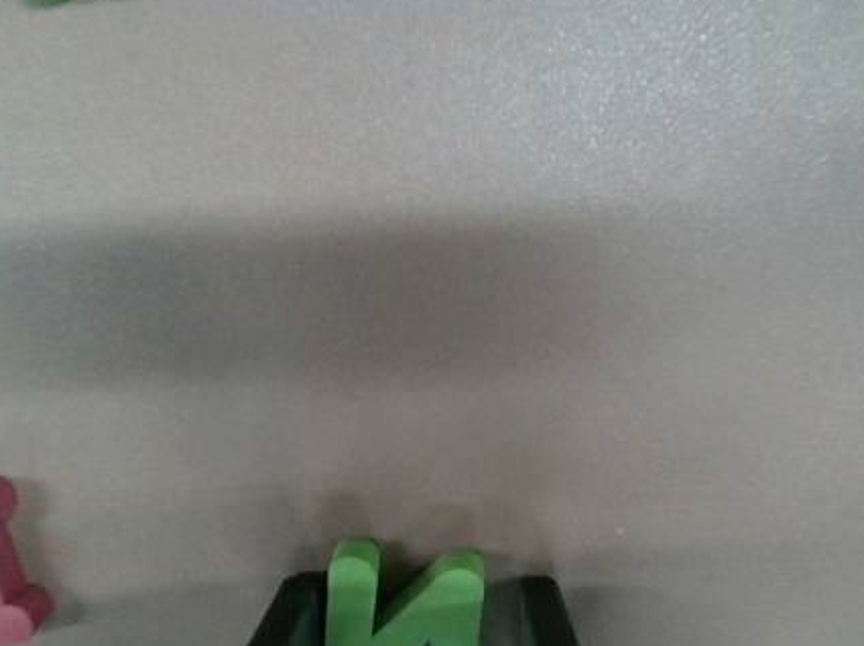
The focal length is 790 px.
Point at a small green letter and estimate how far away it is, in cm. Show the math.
Pixel: (438, 610)
Edges: (328, 620), (477, 634)
Apparent span = sqrt((477 - 328)**2 + (634 - 620)**2) = 150 px
True span ~ 2.8 cm
Depth = focal length * true span / apparent span = 790 * 2.8 / 150 = 14.7 cm
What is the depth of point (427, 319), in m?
0.144
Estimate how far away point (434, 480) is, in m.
0.150
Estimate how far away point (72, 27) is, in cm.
13.7
